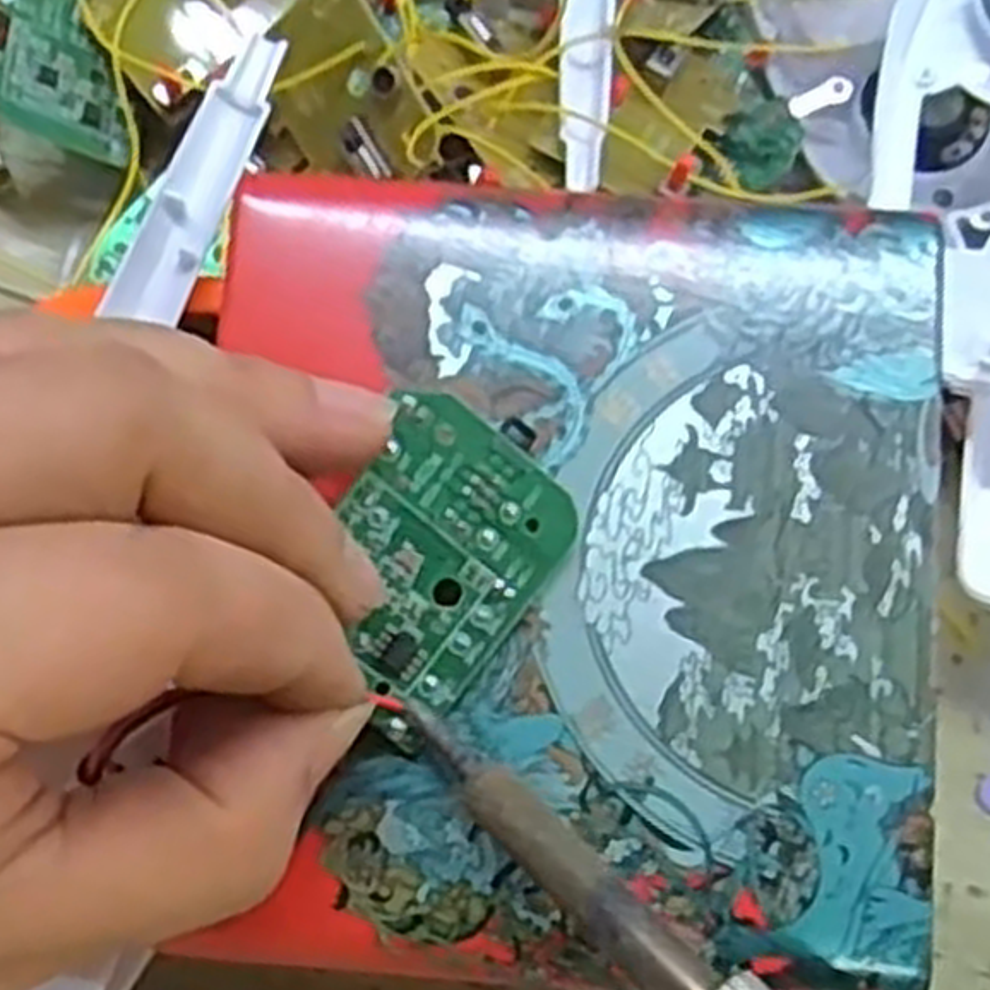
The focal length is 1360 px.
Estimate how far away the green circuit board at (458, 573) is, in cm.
18.7
